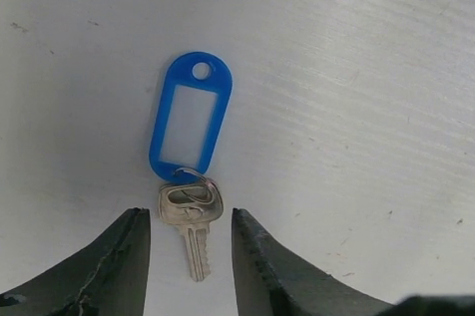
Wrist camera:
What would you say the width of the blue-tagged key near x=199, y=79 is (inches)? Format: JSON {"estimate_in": 0.9}
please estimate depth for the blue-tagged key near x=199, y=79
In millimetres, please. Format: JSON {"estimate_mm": 140}
